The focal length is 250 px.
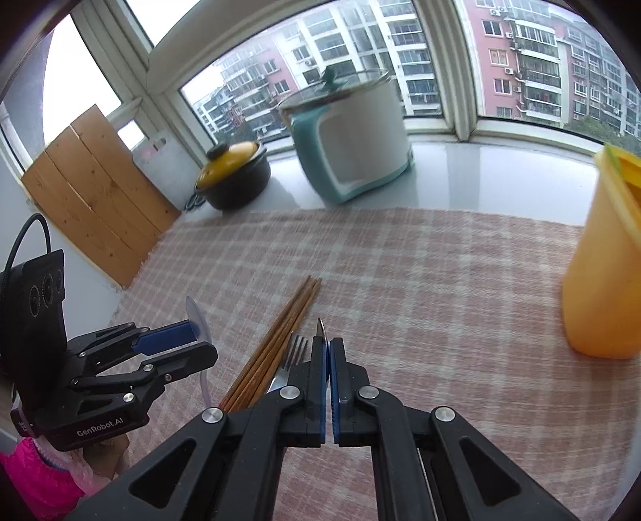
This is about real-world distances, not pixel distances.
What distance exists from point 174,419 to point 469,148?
59.2 cm

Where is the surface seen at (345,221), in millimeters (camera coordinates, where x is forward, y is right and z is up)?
(315, 32, 50)

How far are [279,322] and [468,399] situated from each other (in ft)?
0.643

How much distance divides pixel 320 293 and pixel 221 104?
1.962 ft

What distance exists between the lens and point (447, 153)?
1.122 ft

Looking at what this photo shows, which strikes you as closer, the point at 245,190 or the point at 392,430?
the point at 392,430

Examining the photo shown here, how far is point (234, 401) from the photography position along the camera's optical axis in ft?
0.680

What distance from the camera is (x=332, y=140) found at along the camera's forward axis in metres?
0.267

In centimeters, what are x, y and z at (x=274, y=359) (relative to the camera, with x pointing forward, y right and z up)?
(22.4, -4.4, -9.5)

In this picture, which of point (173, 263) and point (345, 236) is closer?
point (345, 236)

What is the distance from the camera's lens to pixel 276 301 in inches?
10.88

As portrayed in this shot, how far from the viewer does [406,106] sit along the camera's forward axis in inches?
15.89

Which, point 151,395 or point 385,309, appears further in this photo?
point 385,309

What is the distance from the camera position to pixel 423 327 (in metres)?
0.194

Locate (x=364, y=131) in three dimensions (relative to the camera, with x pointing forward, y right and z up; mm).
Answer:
(270, 53, 158)

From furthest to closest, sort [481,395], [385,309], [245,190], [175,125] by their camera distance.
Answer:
[175,125]
[245,190]
[385,309]
[481,395]

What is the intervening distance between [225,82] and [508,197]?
0.642 metres

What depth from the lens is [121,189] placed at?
1.502 ft

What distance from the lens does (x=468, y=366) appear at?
157 millimetres

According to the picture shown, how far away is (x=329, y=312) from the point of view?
0.241m

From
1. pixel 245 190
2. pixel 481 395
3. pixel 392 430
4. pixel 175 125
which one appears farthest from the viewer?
pixel 175 125

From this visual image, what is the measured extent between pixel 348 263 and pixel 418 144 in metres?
0.282

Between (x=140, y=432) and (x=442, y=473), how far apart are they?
39.4cm
